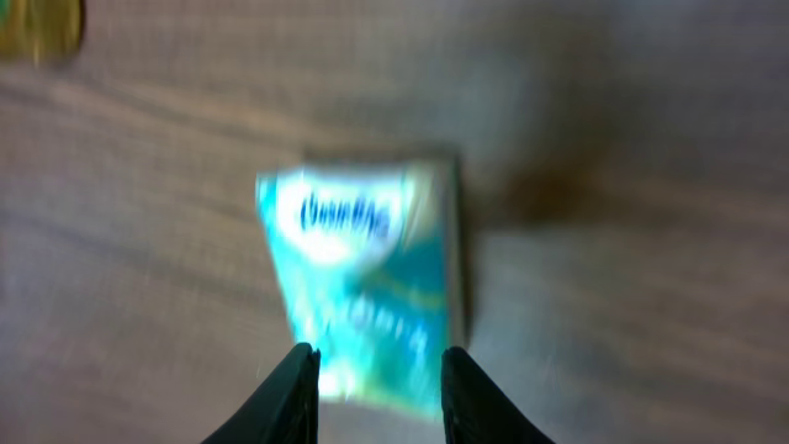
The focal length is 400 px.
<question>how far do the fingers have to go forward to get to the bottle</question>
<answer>8.1 centimeters</answer>
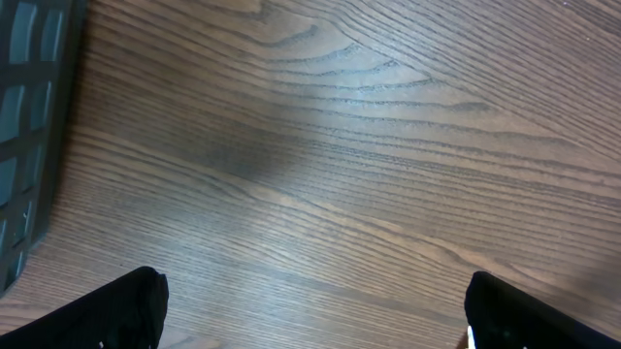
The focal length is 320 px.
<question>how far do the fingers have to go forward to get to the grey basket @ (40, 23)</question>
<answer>8.9 centimeters</answer>
